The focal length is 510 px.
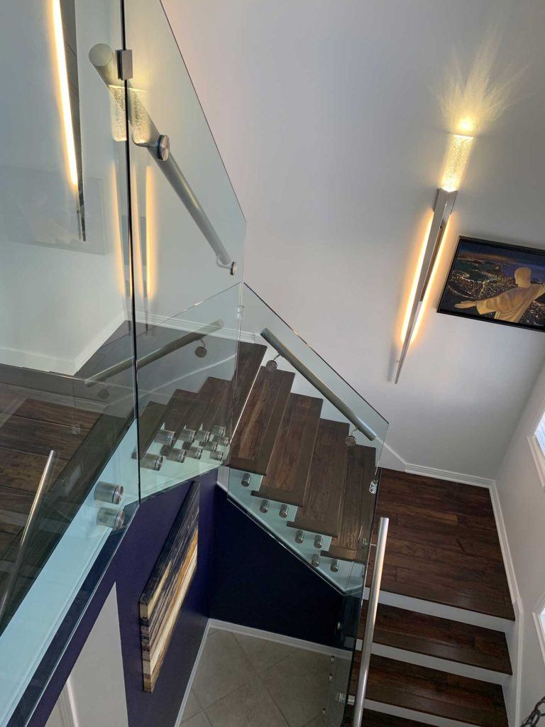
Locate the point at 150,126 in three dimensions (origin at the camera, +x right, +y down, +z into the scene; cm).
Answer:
(-31, -60, 130)

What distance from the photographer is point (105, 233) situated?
1.58 metres

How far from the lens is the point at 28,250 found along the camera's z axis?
1.48 m

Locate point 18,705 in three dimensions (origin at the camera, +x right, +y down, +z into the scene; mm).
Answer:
(-560, 752, 1119)

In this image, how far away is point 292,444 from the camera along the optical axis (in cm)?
365

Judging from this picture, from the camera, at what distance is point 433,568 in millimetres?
4117

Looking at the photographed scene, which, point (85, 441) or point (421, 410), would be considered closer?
point (85, 441)

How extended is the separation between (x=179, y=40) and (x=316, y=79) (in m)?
1.00

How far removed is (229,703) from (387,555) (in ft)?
5.64

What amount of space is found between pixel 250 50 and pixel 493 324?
2767mm

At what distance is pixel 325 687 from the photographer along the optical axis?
4270mm

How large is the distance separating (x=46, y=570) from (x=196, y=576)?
2929 millimetres

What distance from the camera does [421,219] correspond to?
3.87 meters

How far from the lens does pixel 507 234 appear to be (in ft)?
12.6

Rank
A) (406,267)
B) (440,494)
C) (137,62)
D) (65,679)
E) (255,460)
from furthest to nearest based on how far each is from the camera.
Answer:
(440,494)
(406,267)
(255,460)
(65,679)
(137,62)

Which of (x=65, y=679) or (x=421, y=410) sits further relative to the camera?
(x=421, y=410)

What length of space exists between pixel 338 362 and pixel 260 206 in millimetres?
1510

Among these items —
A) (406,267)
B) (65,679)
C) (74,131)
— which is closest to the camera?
(74,131)

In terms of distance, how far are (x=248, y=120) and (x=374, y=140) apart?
0.94 m

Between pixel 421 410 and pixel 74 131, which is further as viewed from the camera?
pixel 421 410

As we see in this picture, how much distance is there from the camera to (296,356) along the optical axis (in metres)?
3.35

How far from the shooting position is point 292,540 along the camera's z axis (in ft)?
11.5

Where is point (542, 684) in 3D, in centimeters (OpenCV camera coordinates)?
(163, 194, 308)
